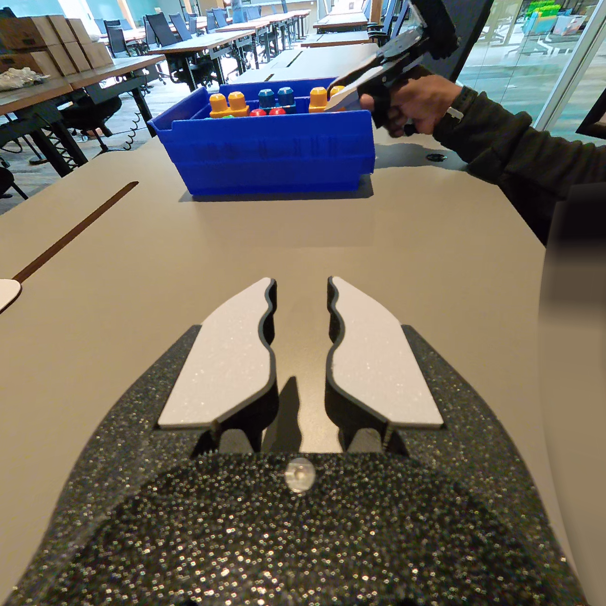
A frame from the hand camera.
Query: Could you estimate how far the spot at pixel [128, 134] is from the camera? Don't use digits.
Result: Three thousand seventy-five millimetres
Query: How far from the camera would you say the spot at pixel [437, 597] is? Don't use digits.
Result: Thirty-seven millimetres
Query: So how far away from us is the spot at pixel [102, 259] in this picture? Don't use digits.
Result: Three hundred fourteen millimetres
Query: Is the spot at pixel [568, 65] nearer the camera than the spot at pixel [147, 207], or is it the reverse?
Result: The spot at pixel [147, 207]
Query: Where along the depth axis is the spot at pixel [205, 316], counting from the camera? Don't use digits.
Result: Two hundred forty-four millimetres
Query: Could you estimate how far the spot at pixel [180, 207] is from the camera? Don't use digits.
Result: Three hundred eighty-four millimetres
